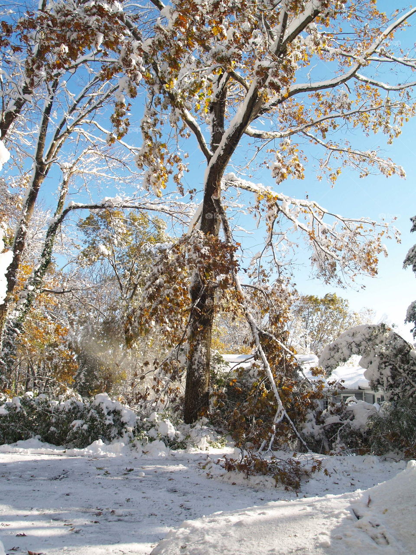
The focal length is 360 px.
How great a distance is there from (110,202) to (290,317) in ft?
21.5

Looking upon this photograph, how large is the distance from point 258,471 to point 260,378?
193cm

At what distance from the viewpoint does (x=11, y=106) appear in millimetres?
9602

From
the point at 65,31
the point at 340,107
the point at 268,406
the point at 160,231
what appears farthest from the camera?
the point at 160,231

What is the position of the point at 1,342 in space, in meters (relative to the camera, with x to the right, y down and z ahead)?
(-5.94, 1.87, 10.41)

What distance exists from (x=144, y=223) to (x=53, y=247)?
4609 mm

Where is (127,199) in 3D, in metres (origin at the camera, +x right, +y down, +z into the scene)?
(-2.58, -2.51, 11.59)

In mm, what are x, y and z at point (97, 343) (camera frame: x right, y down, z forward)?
(-4992, 2980, 16281)

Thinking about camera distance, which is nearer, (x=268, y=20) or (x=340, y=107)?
(x=268, y=20)

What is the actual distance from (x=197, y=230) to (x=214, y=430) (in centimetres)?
405

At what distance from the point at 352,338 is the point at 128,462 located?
16.7 feet

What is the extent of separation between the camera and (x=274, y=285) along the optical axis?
9398 mm

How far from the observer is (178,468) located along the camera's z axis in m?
5.25

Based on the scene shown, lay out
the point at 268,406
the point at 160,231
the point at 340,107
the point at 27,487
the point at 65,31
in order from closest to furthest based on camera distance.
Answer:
the point at 27,487, the point at 65,31, the point at 268,406, the point at 340,107, the point at 160,231

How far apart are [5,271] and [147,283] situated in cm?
336

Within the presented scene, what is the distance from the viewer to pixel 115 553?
2363 millimetres

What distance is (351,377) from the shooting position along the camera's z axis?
2147cm

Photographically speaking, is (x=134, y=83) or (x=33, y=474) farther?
(x=134, y=83)

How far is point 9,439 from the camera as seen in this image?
633 cm

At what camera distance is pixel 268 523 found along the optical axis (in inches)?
82.7

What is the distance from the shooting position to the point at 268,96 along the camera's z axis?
275 inches

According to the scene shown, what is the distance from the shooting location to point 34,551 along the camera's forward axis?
90.1 inches

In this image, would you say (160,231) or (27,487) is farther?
(160,231)
